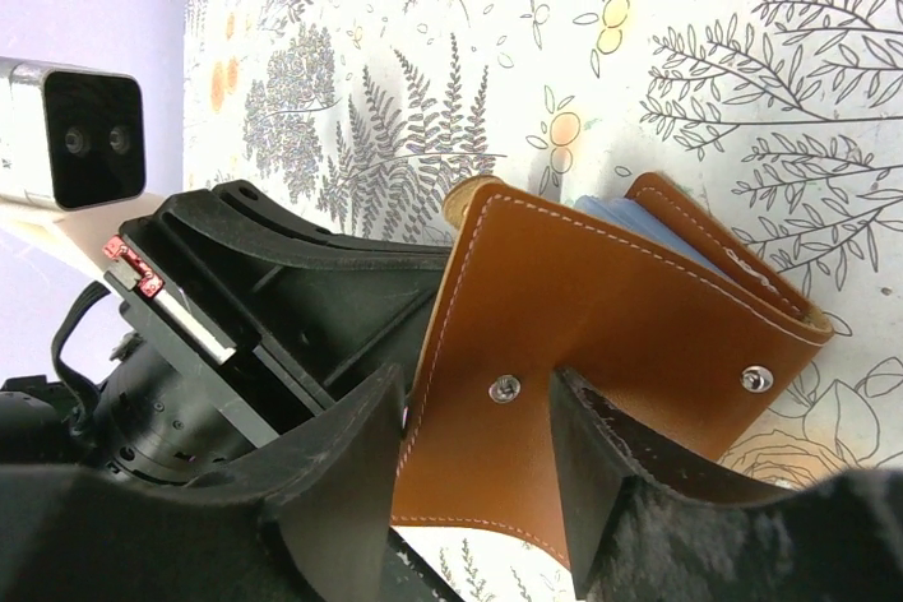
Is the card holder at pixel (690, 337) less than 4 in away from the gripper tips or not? yep
